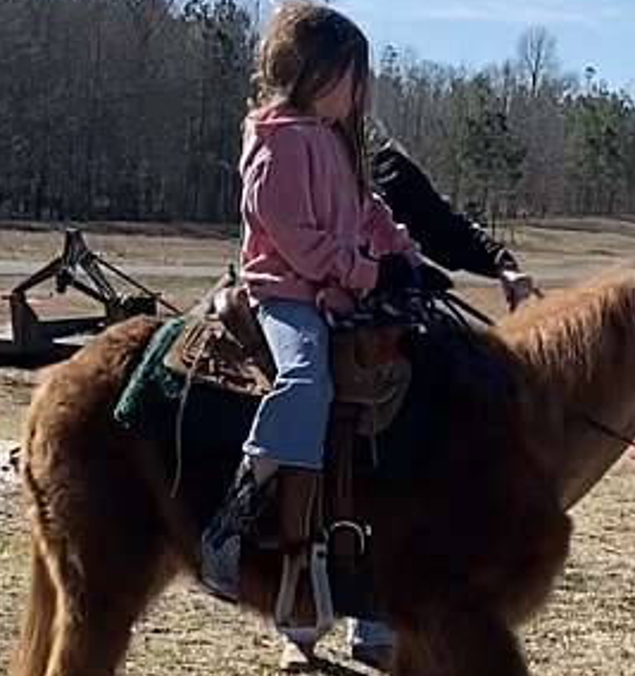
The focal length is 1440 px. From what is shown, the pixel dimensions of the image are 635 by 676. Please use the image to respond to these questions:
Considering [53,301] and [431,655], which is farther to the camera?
[53,301]

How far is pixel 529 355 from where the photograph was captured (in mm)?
4696

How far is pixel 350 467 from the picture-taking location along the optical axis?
427 cm

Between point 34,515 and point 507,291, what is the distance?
2.12 m

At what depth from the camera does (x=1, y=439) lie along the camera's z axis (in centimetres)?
1123

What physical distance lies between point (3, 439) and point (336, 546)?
7354 mm

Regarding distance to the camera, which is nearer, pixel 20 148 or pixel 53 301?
pixel 53 301

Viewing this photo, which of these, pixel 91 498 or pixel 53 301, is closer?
pixel 91 498

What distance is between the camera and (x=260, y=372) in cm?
448

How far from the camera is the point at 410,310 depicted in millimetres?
4526

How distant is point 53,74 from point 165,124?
19.5 ft

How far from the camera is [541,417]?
4.57 metres

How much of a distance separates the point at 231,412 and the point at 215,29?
238ft

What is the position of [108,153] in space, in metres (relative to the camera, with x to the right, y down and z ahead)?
(-10.43, -9.12, 73.35)

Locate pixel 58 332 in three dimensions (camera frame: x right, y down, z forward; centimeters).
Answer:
(-275, -5, 1542)

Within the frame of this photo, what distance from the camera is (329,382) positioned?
4.25 m

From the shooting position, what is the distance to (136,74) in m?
73.9

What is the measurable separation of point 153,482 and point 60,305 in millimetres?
17609

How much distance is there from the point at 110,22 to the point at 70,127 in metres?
7.03

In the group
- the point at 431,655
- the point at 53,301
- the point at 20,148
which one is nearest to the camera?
the point at 431,655

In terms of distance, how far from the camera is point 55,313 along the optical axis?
20.8 metres

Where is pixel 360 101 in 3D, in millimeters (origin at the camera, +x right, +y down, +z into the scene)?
(133, -723, 4507)

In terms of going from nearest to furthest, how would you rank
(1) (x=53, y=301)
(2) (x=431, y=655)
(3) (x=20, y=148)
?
(2) (x=431, y=655) → (1) (x=53, y=301) → (3) (x=20, y=148)
